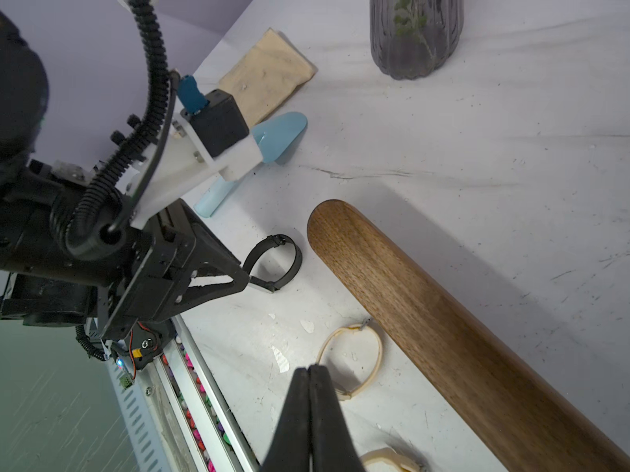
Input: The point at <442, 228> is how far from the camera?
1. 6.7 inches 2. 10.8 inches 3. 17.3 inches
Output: 2
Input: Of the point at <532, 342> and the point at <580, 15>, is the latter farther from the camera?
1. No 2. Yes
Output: 2
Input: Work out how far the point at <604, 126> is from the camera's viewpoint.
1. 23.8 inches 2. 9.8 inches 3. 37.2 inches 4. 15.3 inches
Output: 2
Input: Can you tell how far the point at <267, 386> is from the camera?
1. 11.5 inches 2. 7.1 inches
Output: 1
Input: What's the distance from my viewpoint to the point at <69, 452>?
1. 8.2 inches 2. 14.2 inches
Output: 2
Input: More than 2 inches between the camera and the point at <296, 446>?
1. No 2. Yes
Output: 2
